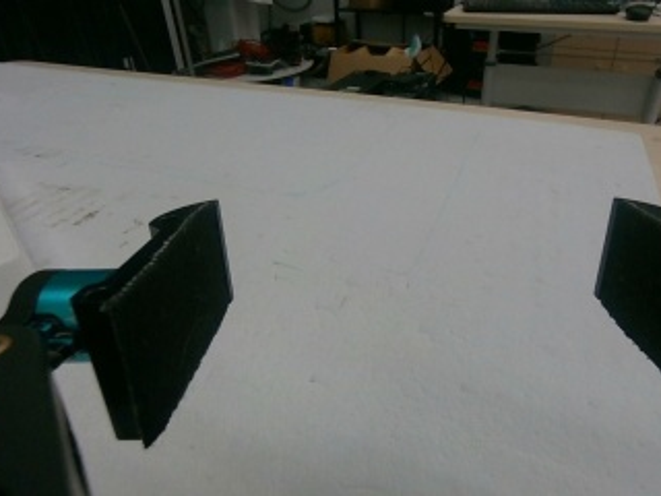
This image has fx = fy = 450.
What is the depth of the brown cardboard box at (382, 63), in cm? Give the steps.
Physical span ~ 67.6 cm
Edge pixels: (331, 63), (445, 63)
Span in pixels = 445 - 331 = 114 px
Depth = focal length * physical span / span in pixels = 450 * 67.6 / 114 = 266.8 cm
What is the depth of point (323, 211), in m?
0.262
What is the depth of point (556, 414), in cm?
15.0
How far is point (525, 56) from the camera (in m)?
2.540
